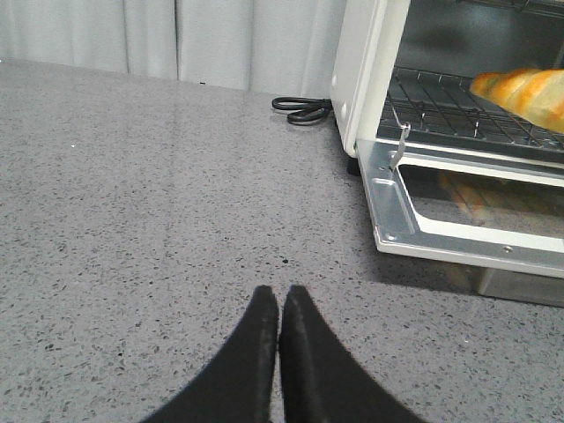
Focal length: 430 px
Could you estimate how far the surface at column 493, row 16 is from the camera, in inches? Approximately 20.5in
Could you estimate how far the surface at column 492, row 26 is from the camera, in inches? Approximately 20.7in
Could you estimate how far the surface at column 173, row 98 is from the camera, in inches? Approximately 22.3in
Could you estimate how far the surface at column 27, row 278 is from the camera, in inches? Approximately 9.8in
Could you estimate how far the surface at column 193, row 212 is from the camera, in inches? Approximately 13.0in
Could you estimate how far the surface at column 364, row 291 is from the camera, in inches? Approximately 10.7in
